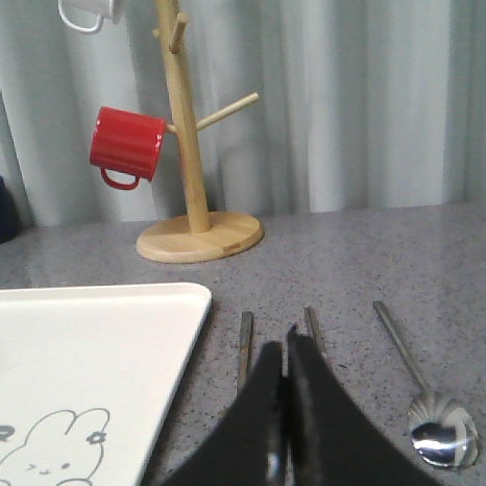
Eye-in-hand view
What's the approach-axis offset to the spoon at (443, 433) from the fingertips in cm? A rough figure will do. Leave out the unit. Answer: 13
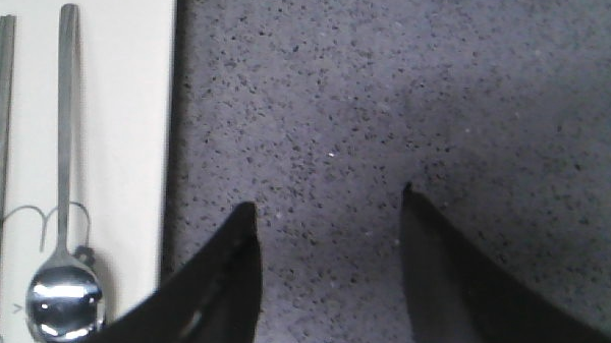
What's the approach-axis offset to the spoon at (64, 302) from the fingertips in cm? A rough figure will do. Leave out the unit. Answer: 8
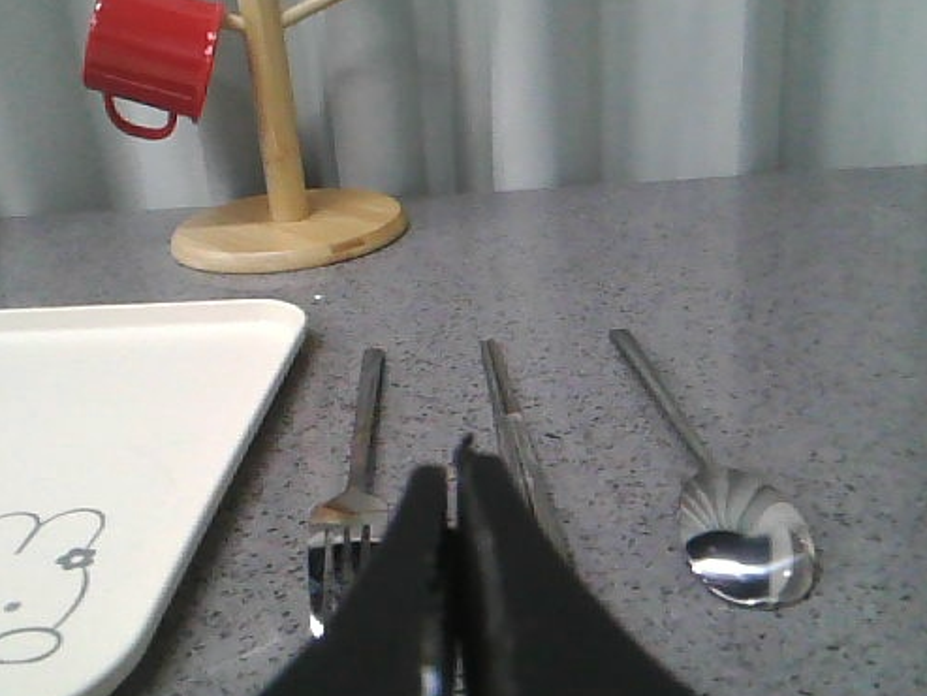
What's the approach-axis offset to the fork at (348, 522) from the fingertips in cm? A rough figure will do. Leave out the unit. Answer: 12
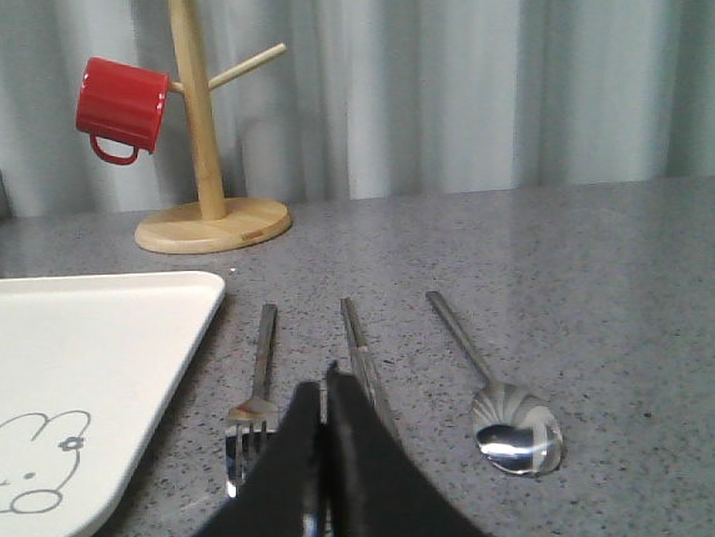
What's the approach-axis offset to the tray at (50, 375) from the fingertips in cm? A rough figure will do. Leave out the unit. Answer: 21
